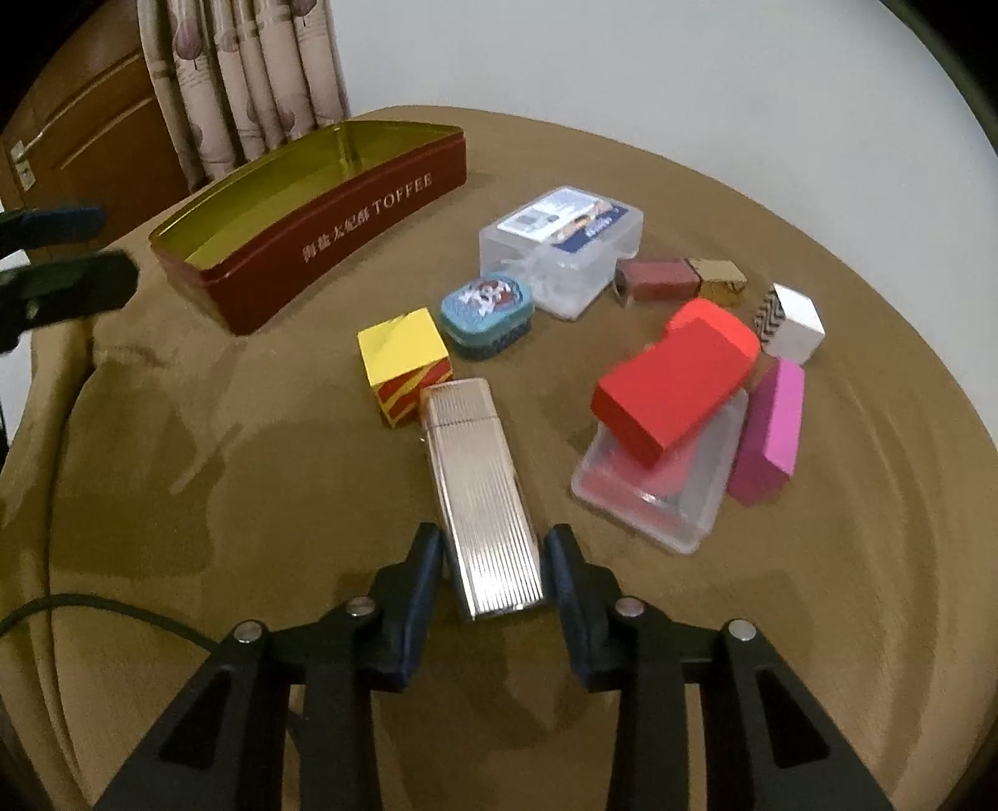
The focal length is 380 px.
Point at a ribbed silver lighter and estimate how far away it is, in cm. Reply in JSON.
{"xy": [493, 550], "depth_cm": 10.3}
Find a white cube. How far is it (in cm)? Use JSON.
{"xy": [788, 325], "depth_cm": 15.9}
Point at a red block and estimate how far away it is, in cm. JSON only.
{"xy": [660, 395], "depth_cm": 11.5}
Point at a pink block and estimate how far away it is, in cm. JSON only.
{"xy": [771, 435], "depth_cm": 11.8}
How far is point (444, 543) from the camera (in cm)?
10.6
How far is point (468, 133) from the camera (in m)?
0.37
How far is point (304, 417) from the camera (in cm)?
15.9
